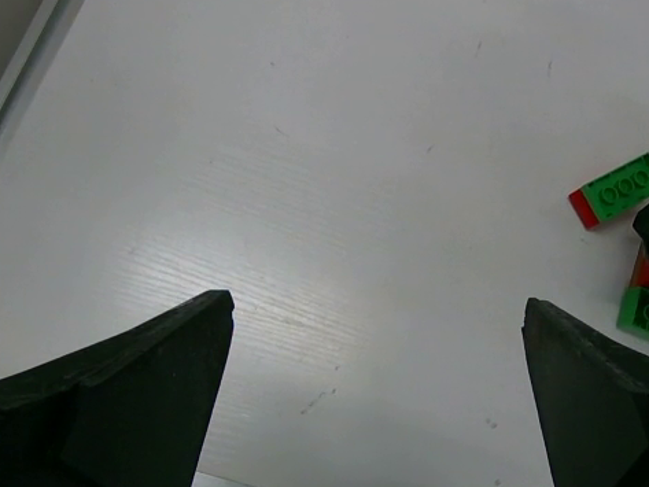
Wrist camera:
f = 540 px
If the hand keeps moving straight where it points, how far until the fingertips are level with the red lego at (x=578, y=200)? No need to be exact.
22 centimeters
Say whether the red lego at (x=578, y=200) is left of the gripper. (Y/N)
N
